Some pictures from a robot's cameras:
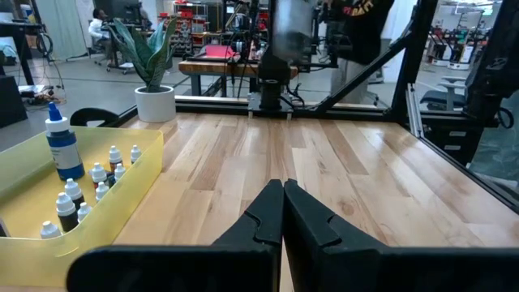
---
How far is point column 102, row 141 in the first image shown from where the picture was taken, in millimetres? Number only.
488
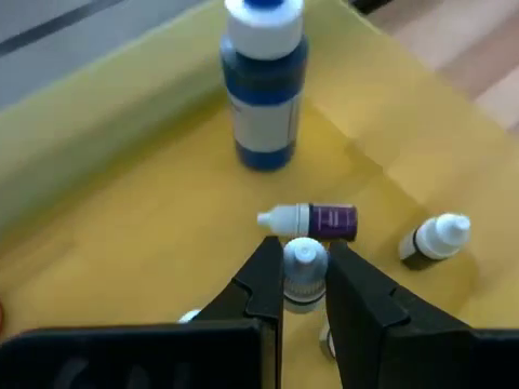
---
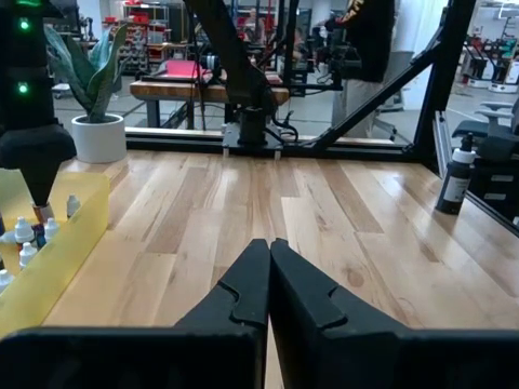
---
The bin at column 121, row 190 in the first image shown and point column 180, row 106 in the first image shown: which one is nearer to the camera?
bin at column 121, row 190 in the first image shown
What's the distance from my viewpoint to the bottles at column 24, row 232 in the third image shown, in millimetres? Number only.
381
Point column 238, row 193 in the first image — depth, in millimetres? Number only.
418
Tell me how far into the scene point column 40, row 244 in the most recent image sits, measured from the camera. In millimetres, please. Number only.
383
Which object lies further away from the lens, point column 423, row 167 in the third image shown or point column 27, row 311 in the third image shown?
point column 423, row 167 in the third image shown
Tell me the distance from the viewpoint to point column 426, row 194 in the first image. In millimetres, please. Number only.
432
